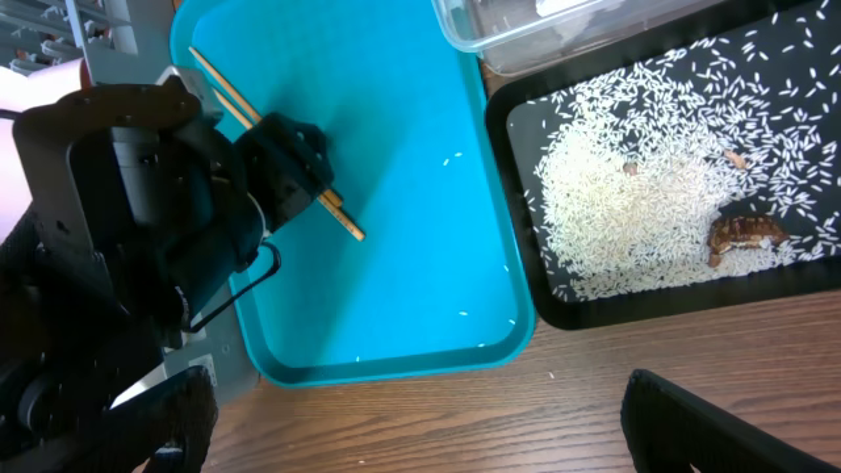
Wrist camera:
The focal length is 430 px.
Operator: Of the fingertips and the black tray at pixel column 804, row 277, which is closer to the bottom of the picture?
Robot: The fingertips
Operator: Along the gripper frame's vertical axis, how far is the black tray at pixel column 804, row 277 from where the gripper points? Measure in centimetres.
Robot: Down 7.0 centimetres
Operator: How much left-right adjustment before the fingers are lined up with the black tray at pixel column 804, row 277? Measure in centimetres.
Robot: Right 25.5 centimetres
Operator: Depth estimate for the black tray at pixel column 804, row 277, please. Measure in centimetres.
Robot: 27.8 centimetres
